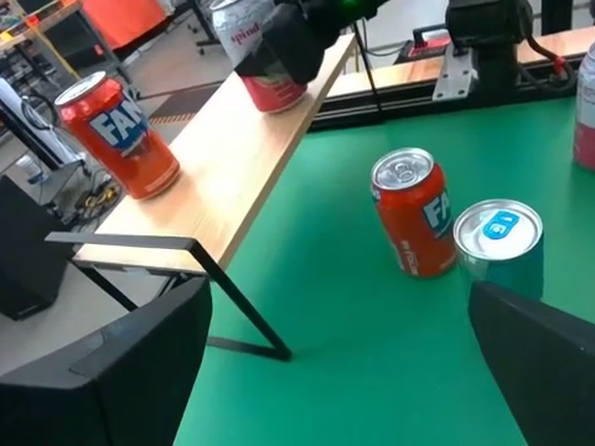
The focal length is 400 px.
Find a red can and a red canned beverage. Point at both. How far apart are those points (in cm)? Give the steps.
Red can: pixel (104, 118), depth ≈ 36.5 cm
Red canned beverage: pixel (409, 192), depth ≈ 33.5 cm
Gap across the image ≈ 27.9 cm
Depth gap = 36.5 - 33.5 = 3.0 cm
Total distance = √(gap across the image² + depth gap²) = √(27.9² + 3.0²) = 28.1 cm
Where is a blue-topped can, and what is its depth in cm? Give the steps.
Location: (497, 228)
Edges: (458, 249), (543, 249)
Apparent size = 543 - 458 = 85 px
True size ≈ 5.0 cm
Depth = focal length · true size / apparent size = 400 · 5.0 / 85 = 23.5 cm
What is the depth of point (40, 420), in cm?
4.8
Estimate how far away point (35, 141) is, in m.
3.139
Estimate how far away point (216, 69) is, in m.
3.995
